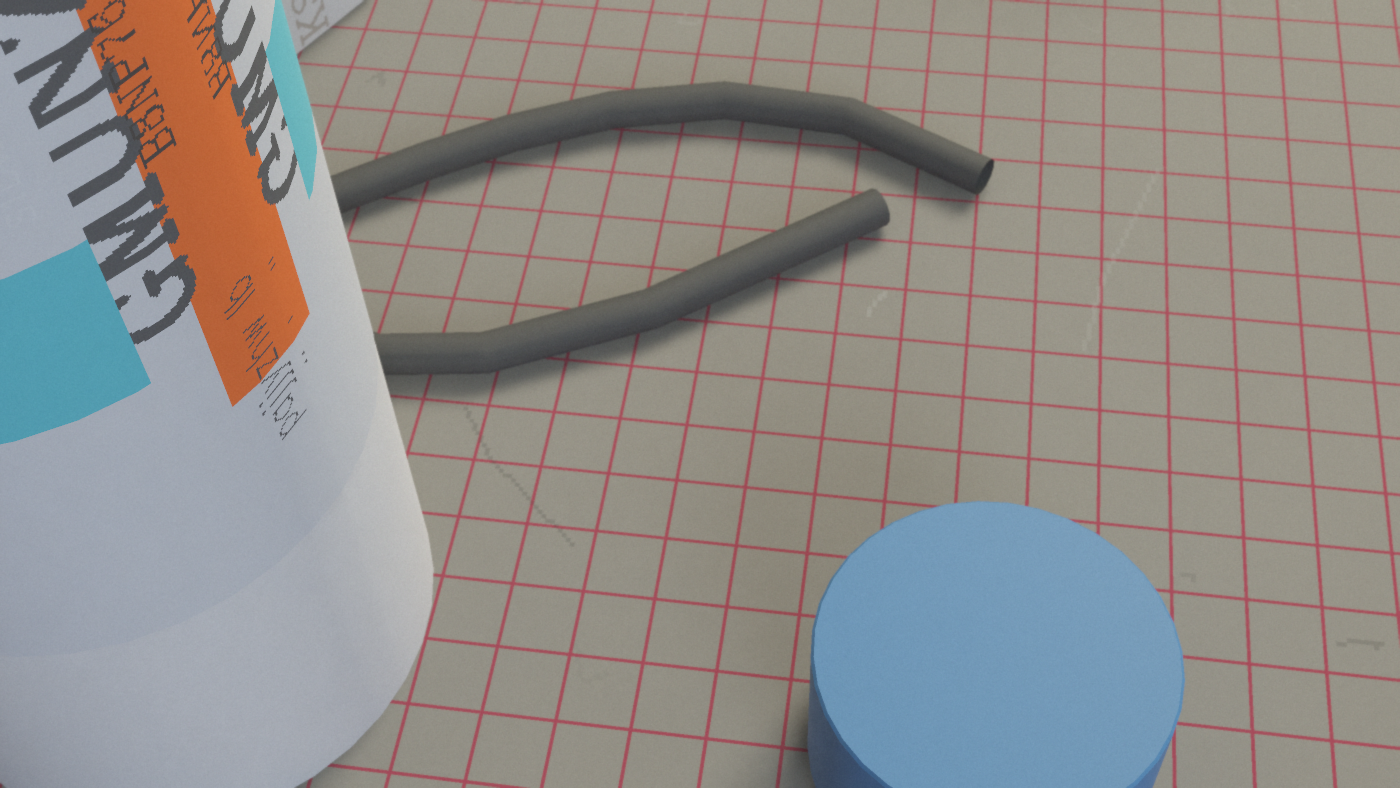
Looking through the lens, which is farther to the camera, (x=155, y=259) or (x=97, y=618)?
(x=97, y=618)

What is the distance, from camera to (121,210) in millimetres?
136

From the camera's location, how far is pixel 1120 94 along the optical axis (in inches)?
10.66

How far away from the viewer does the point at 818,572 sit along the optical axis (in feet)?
0.73

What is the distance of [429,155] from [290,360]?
0.10m

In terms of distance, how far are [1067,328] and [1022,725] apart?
0.246ft

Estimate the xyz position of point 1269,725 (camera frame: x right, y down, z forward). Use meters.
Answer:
(0.066, 0.038, 0.207)

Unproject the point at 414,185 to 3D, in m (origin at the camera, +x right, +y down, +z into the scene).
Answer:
(-0.042, -0.030, 0.262)

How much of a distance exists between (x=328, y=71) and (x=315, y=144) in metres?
0.12

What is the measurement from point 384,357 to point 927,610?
85 millimetres

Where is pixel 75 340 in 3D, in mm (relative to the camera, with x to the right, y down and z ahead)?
(-49, -4, 141)

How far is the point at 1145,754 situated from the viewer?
0.18 meters

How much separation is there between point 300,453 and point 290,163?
3.0cm

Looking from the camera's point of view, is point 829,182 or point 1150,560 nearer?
point 1150,560

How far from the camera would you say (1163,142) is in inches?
10.41

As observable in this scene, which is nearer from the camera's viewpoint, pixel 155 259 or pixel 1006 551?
pixel 155 259

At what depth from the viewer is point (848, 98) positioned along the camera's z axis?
26.4cm

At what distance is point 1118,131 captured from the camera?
0.27 metres

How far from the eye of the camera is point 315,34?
282 millimetres

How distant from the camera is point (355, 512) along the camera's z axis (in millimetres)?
187

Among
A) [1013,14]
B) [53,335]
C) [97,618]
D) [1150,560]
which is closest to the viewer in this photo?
[53,335]

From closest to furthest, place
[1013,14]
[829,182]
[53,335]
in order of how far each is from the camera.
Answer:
[53,335], [829,182], [1013,14]

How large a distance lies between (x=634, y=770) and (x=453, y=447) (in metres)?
0.05
